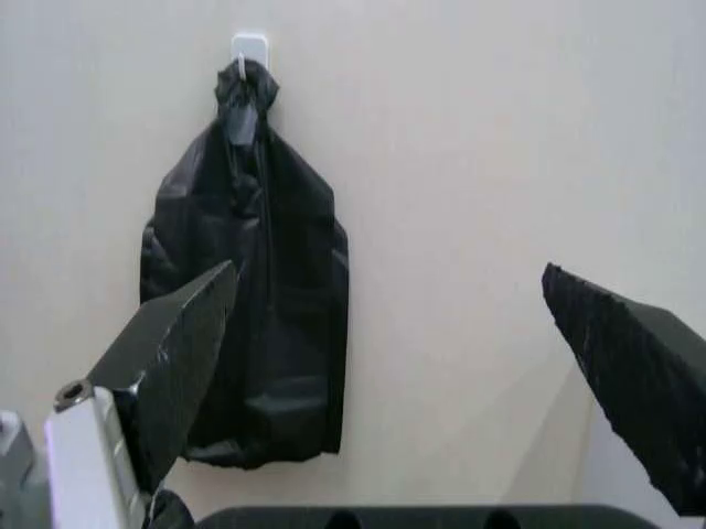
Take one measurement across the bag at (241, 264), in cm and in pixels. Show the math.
Actual span ≈ 30.3 cm
Edge pixels: (140, 264), (348, 264)
Apparent span = 348 - 140 = 208 px
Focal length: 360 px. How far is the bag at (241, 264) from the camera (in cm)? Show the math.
Distance = focal length * actual span / apparent span = 360 * 30.3 / 208 = 52.4 cm
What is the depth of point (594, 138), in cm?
48.6
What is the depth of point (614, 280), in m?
0.514
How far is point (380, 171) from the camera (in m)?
0.509
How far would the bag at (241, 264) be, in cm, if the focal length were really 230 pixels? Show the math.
Distance = focal length * actual span / apparent span = 230 * 30.3 / 208 = 33.5 cm
